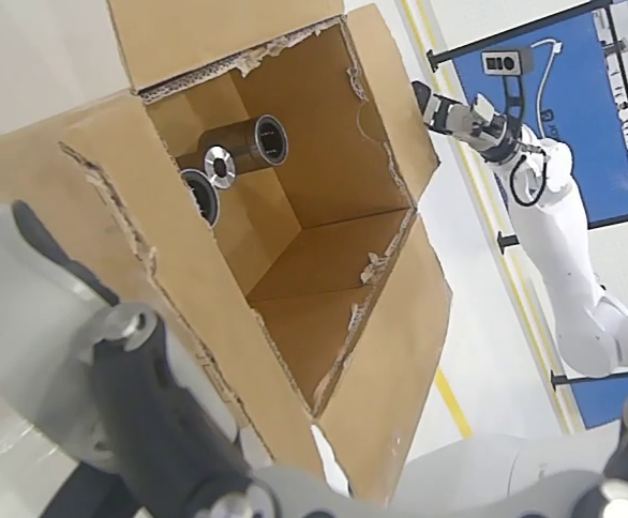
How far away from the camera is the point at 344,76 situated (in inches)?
20.55

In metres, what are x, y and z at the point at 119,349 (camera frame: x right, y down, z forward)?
(-0.029, 0.013, 0.087)

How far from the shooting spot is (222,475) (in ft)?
0.26

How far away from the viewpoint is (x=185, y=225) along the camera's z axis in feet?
0.98

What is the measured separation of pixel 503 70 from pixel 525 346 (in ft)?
11.40

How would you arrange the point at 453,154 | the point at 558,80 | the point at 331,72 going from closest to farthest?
the point at 331,72, the point at 558,80, the point at 453,154

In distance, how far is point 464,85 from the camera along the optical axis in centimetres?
312.8

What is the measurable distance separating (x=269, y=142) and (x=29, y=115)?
0.20 m

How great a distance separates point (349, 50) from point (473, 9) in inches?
108.87

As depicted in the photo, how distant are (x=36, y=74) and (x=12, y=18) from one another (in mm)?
43

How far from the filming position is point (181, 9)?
288mm

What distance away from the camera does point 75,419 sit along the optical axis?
9.3 centimetres

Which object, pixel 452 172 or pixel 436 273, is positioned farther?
pixel 452 172

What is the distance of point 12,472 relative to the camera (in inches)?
14.12

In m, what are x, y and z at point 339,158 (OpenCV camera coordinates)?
(0.026, -0.111, 0.577)

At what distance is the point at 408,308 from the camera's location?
50.1 cm

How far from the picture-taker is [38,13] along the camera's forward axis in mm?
410

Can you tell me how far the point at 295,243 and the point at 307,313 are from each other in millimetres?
161

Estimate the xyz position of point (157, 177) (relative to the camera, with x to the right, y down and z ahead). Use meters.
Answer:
(-0.081, -0.044, 0.288)

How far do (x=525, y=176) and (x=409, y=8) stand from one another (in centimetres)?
270.2

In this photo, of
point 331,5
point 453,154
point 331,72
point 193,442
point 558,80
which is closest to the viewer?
point 193,442

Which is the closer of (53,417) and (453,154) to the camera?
(53,417)

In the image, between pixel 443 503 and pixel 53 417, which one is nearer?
pixel 53 417
